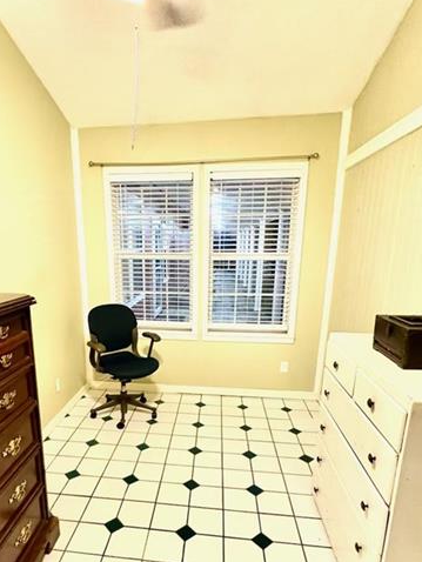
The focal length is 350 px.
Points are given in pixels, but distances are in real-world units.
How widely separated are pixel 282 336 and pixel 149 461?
1.72 meters

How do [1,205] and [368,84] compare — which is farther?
[368,84]

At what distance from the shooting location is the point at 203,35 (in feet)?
8.17

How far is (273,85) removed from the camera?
9.53 ft

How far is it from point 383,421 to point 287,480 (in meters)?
1.18

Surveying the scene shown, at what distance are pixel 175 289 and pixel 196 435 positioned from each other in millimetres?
1404

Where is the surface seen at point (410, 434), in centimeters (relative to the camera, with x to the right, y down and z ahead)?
(63, 50, 114)

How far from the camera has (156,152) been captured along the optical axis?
10.8 feet

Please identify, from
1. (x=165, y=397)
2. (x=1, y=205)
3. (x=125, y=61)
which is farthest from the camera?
(x=165, y=397)

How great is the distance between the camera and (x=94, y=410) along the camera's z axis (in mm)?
2800

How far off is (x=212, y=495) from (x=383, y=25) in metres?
2.92

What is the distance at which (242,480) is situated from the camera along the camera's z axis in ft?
6.96

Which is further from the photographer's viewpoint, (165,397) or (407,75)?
(165,397)

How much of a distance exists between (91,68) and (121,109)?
17.2 inches

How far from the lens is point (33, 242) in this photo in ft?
8.28

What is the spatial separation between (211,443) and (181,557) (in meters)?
1.03

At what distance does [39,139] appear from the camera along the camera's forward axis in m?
2.70

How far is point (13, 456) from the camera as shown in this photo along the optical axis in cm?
123

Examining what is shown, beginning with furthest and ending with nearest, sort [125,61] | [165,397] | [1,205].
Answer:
[165,397]
[125,61]
[1,205]

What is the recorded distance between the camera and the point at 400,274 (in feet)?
6.97

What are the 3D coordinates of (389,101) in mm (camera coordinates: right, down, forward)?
(1037, -1025, 2479)

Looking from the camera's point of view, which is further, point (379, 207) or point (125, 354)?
point (125, 354)

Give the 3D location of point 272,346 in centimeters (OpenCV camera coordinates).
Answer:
(56, 66, 337)
